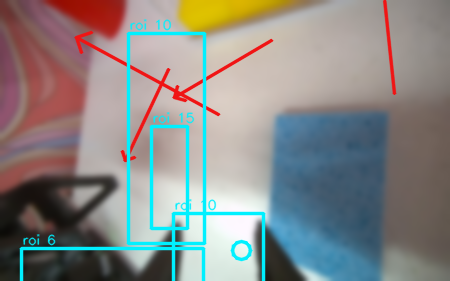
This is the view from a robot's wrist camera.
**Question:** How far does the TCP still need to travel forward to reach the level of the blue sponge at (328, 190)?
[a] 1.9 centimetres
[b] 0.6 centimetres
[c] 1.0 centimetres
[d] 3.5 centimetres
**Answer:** [d] 3.5 centimetres

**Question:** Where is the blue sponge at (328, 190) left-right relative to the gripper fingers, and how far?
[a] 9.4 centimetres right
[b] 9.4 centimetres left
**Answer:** [a] 9.4 centimetres right

